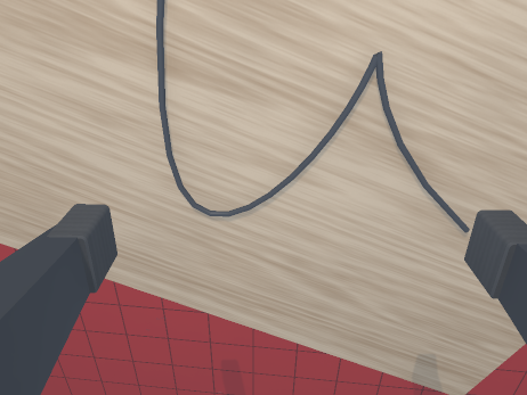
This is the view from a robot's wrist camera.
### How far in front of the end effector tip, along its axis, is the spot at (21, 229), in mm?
111 mm

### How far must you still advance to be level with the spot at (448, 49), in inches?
3.2 in

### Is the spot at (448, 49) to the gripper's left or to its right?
right

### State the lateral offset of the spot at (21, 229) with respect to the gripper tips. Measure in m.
left by 0.159 m

